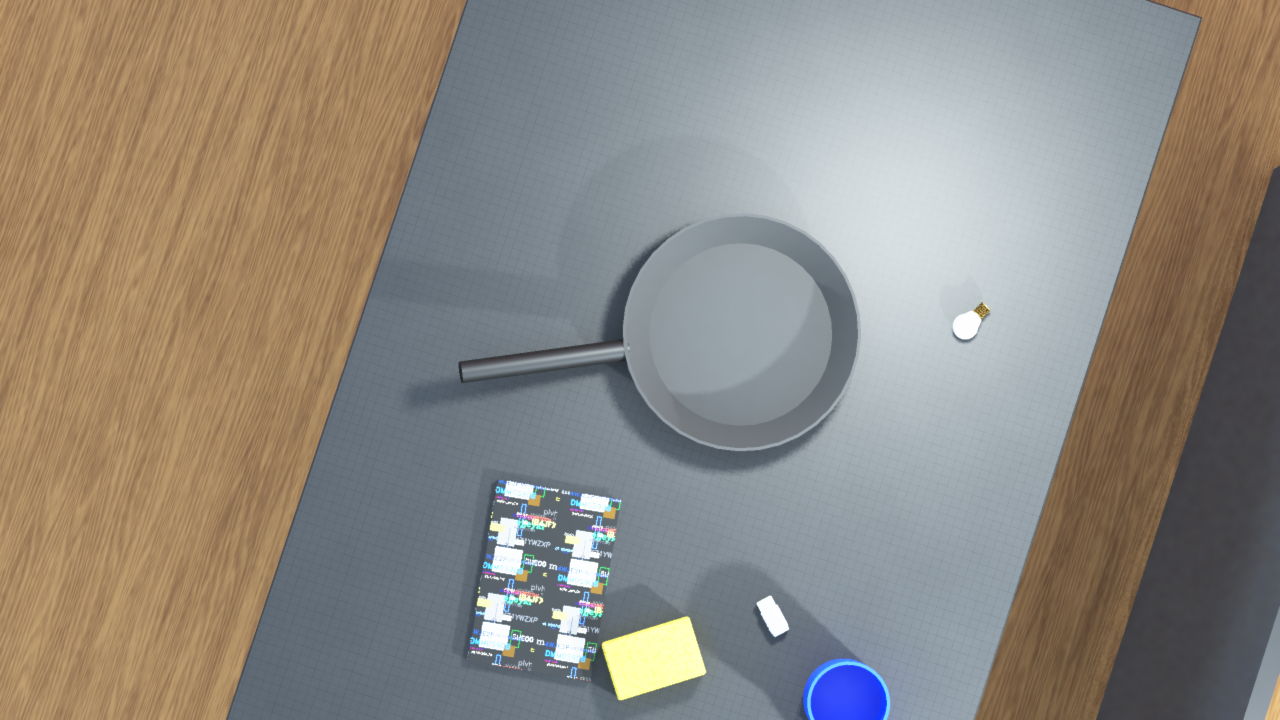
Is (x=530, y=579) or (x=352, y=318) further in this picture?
(x=352, y=318)

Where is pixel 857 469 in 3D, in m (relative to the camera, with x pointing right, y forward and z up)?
(0.221, 3.717, -0.111)

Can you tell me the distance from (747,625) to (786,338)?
29.4 cm

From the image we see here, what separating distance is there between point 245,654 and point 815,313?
1.184m

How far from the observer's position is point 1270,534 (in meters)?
3.757

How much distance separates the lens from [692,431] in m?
3.683

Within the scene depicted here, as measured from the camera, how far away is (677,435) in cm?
371.9

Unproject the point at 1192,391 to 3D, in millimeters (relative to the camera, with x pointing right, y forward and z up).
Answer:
(697, 4615, -40)

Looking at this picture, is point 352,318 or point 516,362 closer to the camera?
point 516,362

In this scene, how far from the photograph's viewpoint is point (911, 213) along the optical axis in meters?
3.731

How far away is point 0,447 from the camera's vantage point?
15.135 feet

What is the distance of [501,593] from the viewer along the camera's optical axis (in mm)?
3701

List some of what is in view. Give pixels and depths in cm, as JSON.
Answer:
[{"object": "plug", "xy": [772, 616], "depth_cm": 369.5}, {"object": "bulb", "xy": [969, 322], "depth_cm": 370.1}]

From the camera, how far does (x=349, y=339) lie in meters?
4.620

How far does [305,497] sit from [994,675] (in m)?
1.208

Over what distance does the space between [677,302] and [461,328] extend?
0.727 ft

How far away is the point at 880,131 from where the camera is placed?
3735 mm
